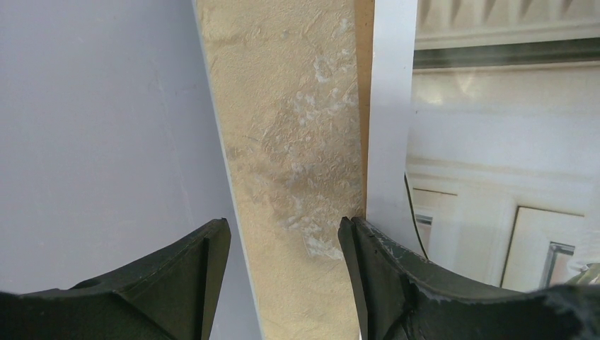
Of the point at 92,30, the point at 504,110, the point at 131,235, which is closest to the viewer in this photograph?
the point at 504,110

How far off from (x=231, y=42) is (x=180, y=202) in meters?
0.113

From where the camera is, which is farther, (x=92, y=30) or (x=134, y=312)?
(x=92, y=30)

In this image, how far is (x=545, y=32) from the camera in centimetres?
9.4

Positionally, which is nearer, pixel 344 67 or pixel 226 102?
pixel 344 67

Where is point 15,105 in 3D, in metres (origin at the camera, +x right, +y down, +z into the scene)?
(-0.133, -0.031, 0.138)

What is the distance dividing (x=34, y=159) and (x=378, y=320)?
0.170m

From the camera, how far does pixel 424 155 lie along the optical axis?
12.2 centimetres

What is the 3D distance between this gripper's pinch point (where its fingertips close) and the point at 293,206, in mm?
21

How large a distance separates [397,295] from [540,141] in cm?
7.3

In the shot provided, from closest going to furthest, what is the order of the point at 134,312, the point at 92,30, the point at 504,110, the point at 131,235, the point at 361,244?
the point at 134,312
the point at 504,110
the point at 361,244
the point at 92,30
the point at 131,235

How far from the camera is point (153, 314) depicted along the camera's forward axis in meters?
0.075

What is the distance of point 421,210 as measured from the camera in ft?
0.425

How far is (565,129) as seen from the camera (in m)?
0.097

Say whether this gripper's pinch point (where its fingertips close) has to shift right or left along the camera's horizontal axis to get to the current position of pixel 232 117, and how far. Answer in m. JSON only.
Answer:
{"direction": "left", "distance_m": 0.034}

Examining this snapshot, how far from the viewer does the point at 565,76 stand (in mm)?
94

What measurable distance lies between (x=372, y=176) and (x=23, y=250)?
0.547 ft

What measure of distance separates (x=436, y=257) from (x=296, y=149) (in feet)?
0.271

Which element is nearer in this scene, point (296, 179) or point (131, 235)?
point (296, 179)

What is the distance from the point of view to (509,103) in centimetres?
10.3

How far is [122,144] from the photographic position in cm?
17.8

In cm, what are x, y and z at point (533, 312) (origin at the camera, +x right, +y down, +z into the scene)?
(2.9, 1.7, 3.7)

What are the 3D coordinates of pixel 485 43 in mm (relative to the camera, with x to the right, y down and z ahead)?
(61, -44, 102)

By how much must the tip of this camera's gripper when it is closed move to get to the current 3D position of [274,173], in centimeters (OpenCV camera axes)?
(-0.9, -2.4, 2.1)

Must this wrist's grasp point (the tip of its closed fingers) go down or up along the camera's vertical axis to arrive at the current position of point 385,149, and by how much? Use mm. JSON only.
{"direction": "up", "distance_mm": 35}

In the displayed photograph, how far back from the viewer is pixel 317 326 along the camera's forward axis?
0.184 metres

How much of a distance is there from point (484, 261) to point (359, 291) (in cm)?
5.3
